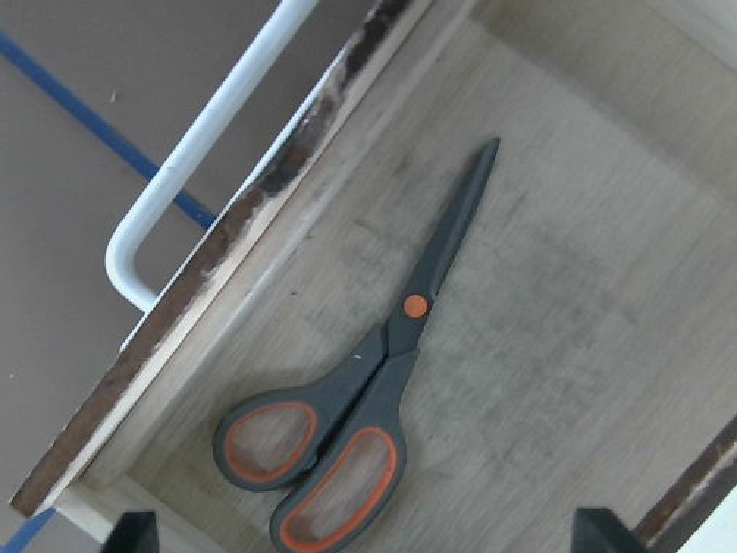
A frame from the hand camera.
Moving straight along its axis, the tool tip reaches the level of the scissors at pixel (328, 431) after 0.13 m.
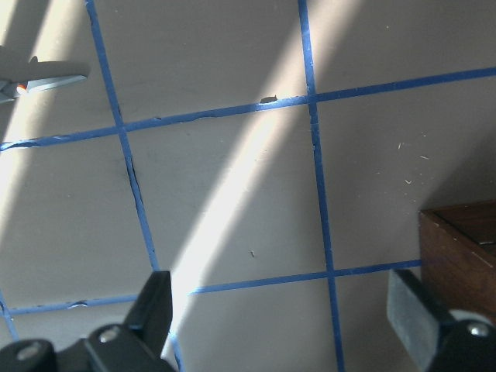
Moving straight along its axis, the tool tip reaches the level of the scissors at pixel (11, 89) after 0.29 m.
